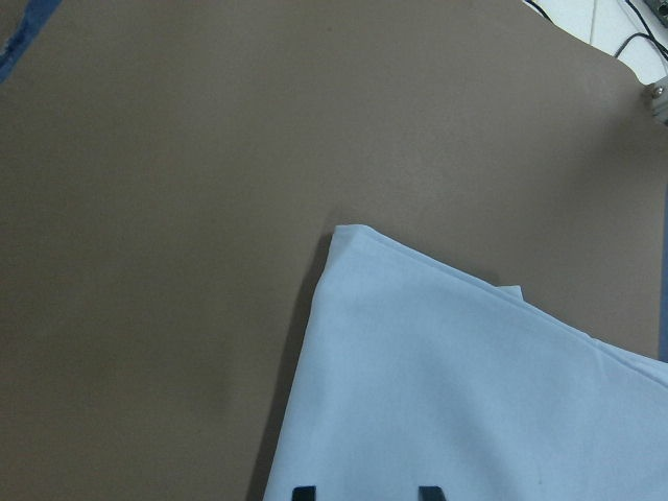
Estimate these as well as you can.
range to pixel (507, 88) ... 32 centimetres
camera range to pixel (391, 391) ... 23 centimetres
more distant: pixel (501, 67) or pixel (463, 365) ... pixel (501, 67)
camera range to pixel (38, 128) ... 20 centimetres
